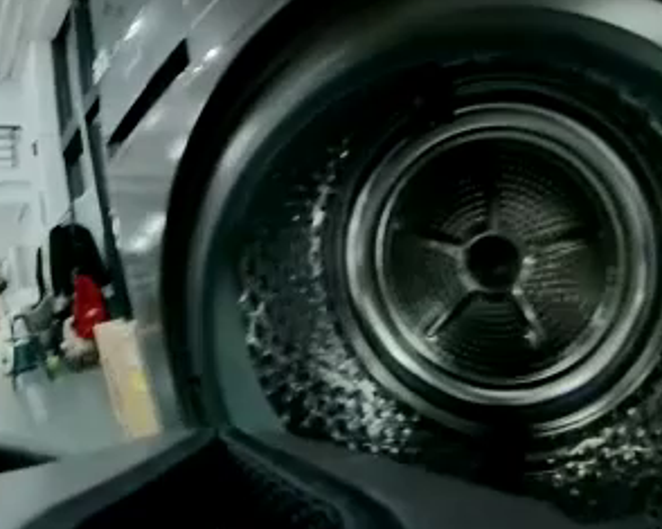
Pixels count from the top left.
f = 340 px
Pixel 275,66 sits 8 inches from the camera.
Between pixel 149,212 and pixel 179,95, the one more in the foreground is pixel 179,95.
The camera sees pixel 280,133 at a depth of 9 inches.
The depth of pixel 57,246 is 90 inches.
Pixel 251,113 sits 9 inches from the camera.
